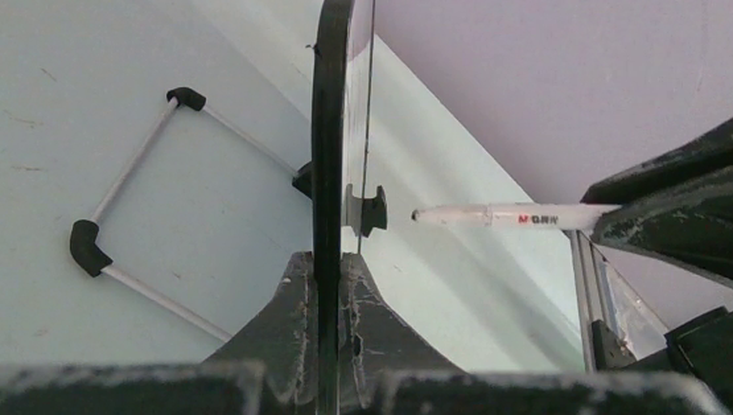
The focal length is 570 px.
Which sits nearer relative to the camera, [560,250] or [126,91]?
[126,91]

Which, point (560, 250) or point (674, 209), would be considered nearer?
point (674, 209)

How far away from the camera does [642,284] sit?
0.84 meters

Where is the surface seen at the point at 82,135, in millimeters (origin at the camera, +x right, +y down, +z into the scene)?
(-146, -37, 283)

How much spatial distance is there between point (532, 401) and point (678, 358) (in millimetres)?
555

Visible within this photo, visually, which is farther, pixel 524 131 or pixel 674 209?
pixel 524 131

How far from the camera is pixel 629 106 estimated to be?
0.72 m

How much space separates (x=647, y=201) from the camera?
218mm

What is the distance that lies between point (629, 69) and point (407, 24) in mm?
278

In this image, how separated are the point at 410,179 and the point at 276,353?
0.46m

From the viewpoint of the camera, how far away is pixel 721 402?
1.562 feet

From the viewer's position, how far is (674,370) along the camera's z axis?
0.52 m

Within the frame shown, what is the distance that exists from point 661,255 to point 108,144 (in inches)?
10.43

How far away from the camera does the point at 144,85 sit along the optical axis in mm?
340

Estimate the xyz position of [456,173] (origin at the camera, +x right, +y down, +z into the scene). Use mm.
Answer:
(98, -37, 631)

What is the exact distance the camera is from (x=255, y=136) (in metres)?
0.39

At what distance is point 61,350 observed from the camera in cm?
21.6
